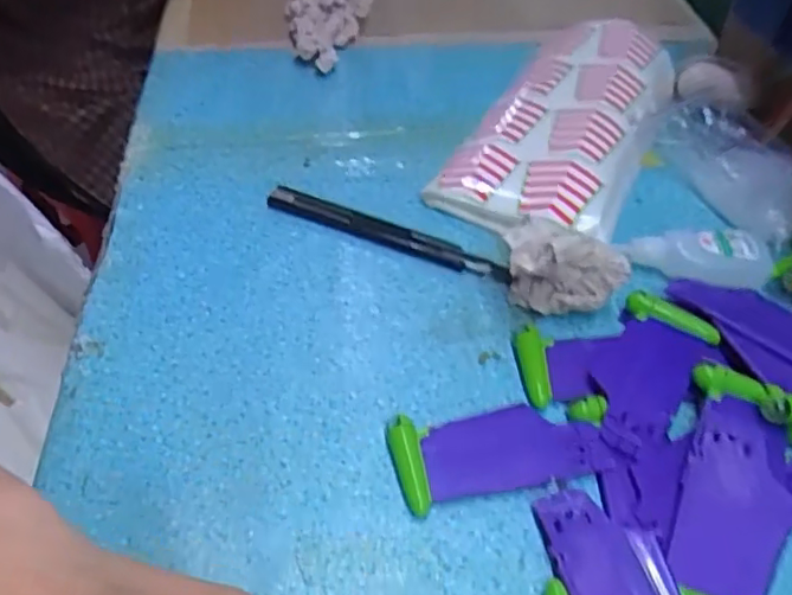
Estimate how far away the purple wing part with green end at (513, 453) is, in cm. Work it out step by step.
Endpoints: (397, 480), (597, 429)
Actual span ≈ 9.0 cm
Span in pixels = √((597 - 397)² + (480 - 429)²) = 206 px
Focal length ≈ 700 px
Distance from the camera = focal length · actual span / span in pixels = 700 · 9.0 / 206 = 30.6 cm
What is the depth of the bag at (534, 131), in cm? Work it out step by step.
Endpoints: (594, 20), (502, 234)
Actual span ≈ 15.3 cm
Span in pixels = √((594 - 502)² + (234 - 20)²) = 233 px
Distance from the camera = focal length · actual span / span in pixels = 700 · 15.3 / 233 = 46.0 cm
